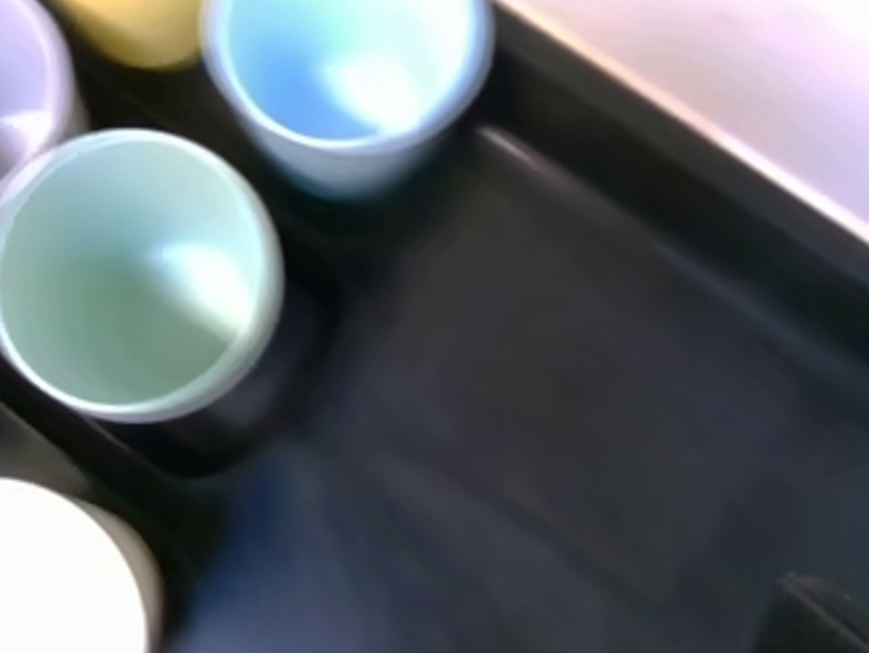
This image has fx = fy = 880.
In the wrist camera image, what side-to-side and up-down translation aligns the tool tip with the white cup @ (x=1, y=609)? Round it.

3 inches left, 4 inches down

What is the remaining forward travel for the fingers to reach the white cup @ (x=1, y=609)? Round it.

~3 inches

